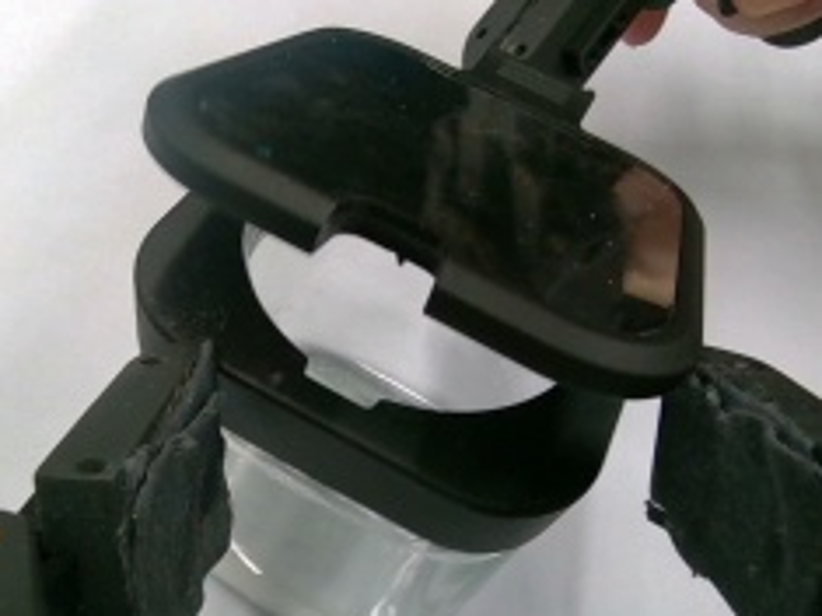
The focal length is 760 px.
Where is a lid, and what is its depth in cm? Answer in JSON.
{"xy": [330, 134], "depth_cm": 10.5}
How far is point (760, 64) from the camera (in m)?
0.351
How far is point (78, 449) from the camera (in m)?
0.073
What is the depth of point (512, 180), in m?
0.124
